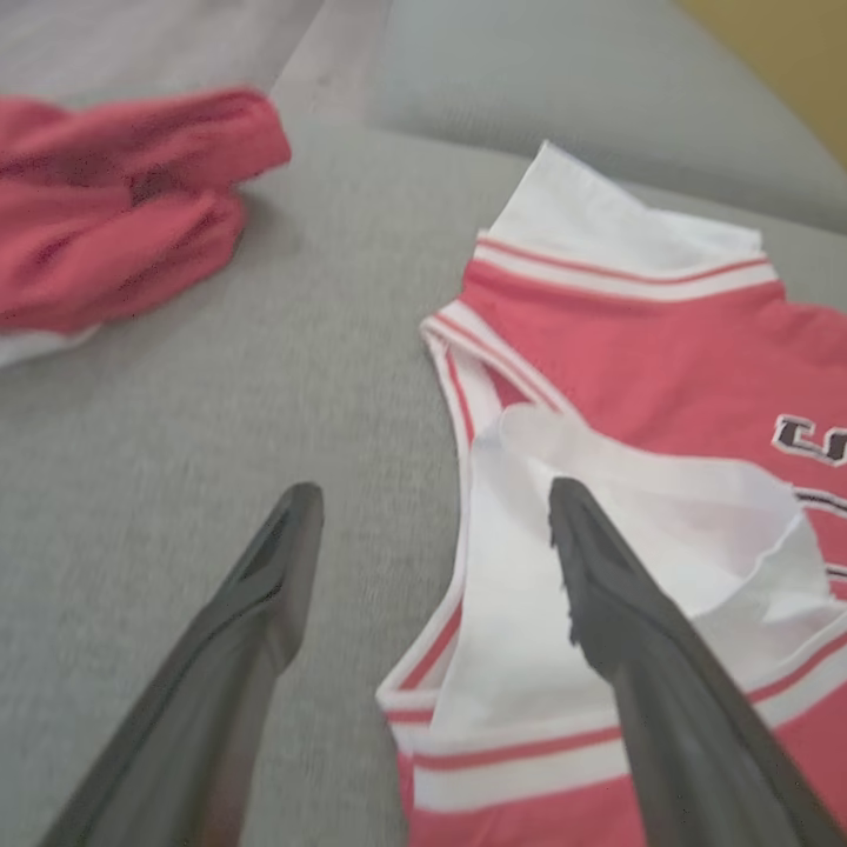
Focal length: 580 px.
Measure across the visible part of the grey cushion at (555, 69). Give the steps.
Actual size ~ 53.7 cm
Endpoints: (387, 31), (806, 128)
Size in the image = sqrt((806 - 387)**2 + (128 - 31)**2) = 430 px
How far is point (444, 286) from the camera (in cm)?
27.1
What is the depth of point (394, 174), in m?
0.338
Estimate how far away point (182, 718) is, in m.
0.060
